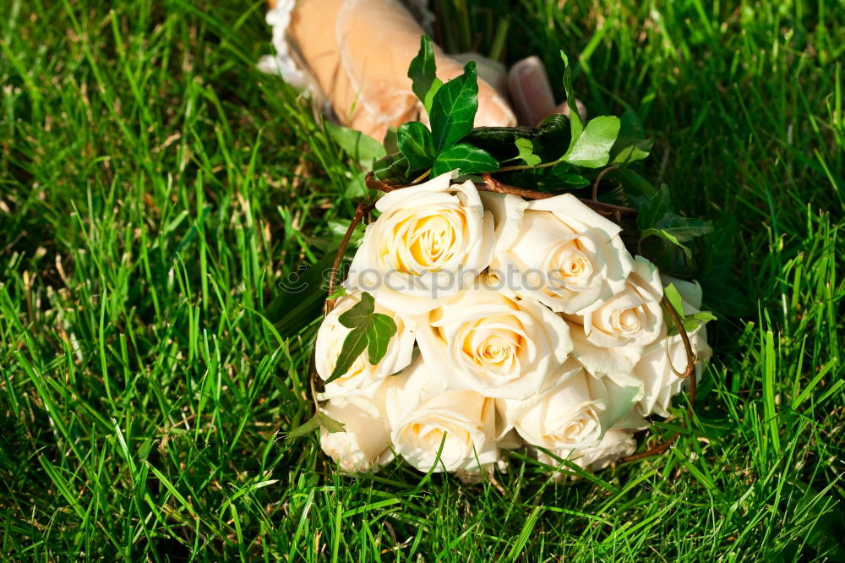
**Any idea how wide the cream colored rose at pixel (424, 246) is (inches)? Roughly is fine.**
3

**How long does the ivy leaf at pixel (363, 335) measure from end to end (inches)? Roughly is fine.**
2

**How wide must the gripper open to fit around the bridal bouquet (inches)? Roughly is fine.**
9

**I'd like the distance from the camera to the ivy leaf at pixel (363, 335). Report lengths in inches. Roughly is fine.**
22

